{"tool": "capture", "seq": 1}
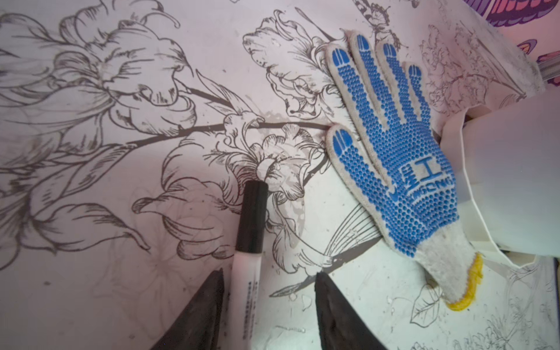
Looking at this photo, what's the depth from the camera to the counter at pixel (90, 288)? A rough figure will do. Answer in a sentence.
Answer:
The counter at pixel (90, 288) has a depth from the camera of 8 cm.
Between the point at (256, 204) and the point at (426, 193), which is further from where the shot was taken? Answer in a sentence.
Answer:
Between the point at (426, 193) and the point at (256, 204), the more distant from the lens is the point at (426, 193).
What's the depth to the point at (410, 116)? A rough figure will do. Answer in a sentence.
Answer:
The camera is separated from the point at (410, 116) by 19 cm.
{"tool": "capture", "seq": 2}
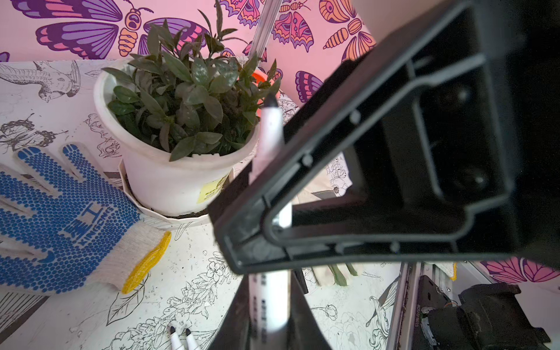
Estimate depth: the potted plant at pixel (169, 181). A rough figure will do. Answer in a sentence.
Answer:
The camera's distance to the potted plant at pixel (169, 181) comes out to 21 cm.
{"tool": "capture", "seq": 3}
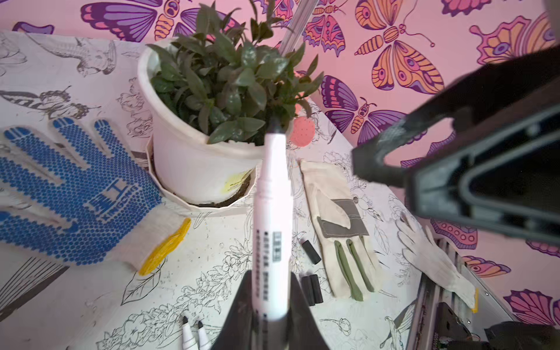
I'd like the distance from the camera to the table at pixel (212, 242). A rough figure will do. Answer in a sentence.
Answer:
Seen from the camera, the table at pixel (212, 242) lies at a depth of 26 cm.
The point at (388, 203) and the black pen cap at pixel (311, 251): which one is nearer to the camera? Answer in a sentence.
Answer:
Of the point at (388, 203) and the black pen cap at pixel (311, 251), the camera is closer to the black pen cap at pixel (311, 251).
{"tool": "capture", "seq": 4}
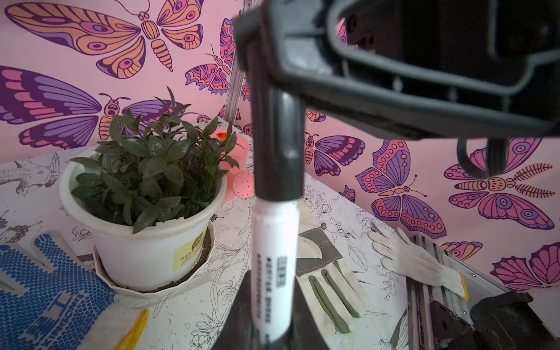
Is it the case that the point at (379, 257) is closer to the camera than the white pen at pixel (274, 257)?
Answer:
no
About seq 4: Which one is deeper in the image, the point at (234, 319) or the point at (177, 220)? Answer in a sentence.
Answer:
In terms of distance to the camera, between the point at (177, 220) and the point at (234, 319) the larger belongs to the point at (177, 220).
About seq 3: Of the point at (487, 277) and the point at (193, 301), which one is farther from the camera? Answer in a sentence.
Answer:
Seen from the camera, of the point at (193, 301) and the point at (487, 277) the further one is the point at (487, 277).
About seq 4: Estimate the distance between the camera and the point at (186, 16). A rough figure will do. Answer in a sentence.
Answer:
The point at (186, 16) appears at a camera distance of 49 cm.
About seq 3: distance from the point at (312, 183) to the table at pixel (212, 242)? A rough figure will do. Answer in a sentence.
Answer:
The distance separating the point at (312, 183) and the table at pixel (212, 242) is roughly 23 cm.
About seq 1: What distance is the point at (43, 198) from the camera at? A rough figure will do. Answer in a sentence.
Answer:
The camera's distance to the point at (43, 198) comes out to 8 cm.
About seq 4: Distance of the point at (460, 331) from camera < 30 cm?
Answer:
no
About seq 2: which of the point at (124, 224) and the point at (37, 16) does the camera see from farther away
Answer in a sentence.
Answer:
Seen from the camera, of the point at (124, 224) and the point at (37, 16) the further one is the point at (37, 16).
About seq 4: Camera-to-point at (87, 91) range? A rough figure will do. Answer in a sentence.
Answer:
Along the camera's viewing axis, the point at (87, 91) is 40 cm out.
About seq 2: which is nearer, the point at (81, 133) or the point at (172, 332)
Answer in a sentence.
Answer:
Comparing the point at (81, 133) with the point at (172, 332), the nearer to the camera is the point at (172, 332).
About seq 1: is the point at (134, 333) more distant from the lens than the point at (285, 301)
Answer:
no
